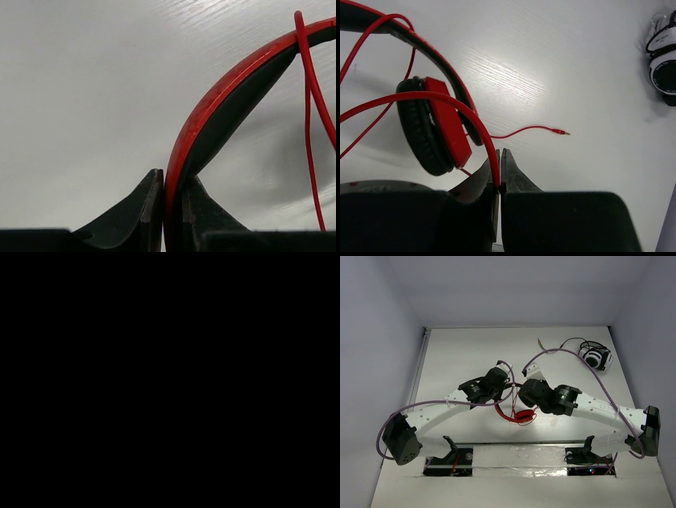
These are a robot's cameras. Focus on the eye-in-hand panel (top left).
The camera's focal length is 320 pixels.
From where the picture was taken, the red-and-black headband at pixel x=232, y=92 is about 111 mm away.
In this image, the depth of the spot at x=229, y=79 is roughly 114 mm.
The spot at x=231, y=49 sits 258 mm from the camera.
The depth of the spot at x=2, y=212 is 294 mm.
